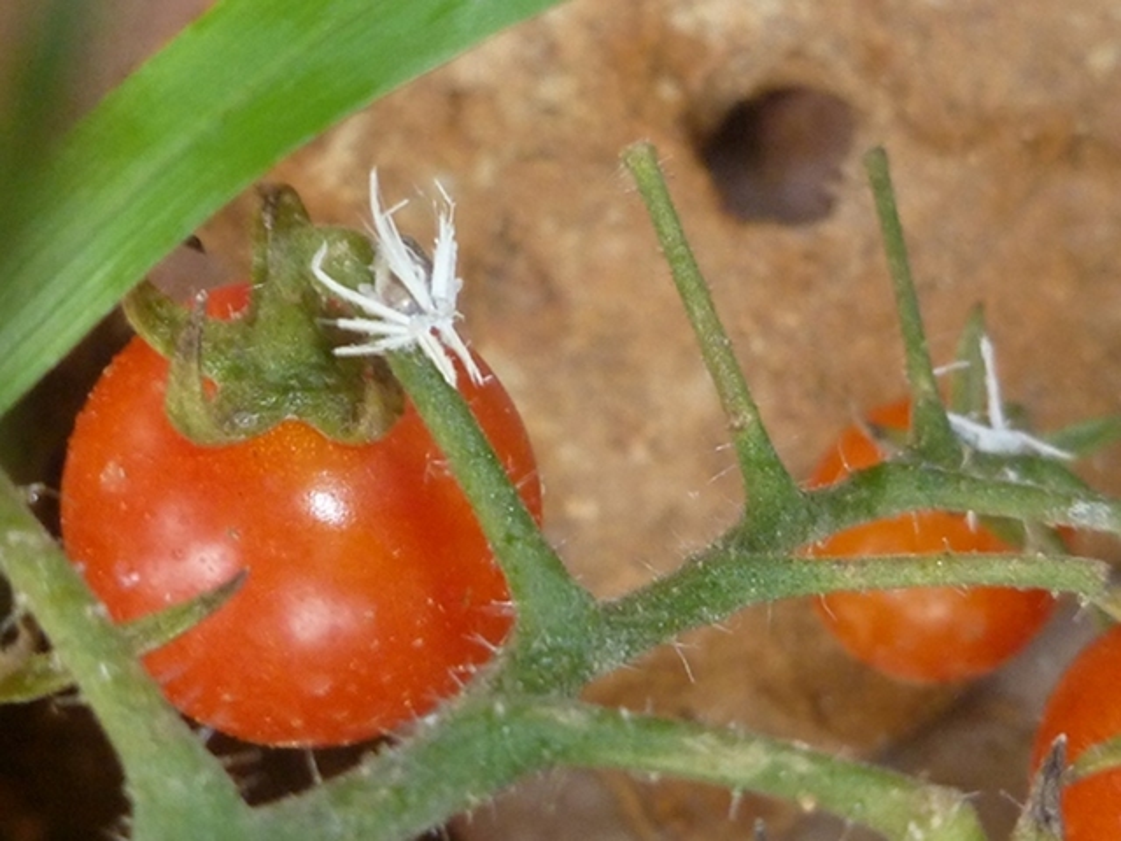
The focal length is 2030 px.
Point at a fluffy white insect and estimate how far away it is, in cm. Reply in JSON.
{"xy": [405, 293], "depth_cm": 6.1}
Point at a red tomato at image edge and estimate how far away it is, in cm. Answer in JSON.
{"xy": [303, 547], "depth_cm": 6.5}
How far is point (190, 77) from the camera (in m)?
0.066
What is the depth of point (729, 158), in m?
0.096
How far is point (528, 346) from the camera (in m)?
0.094
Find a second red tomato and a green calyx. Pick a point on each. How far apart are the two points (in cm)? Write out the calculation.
Second red tomato: pixel (922, 612), depth ≈ 8.6 cm
Green calyx: pixel (272, 340), depth ≈ 6.3 cm
Difference in the image plane ≈ 2.6 cm
Depth difference = 8.6 − 6.3 = 2.3 cm
Total distance = √(difference in the image plane² + depth difference²) = √(2.6² + 2.3²) = 3.5 cm
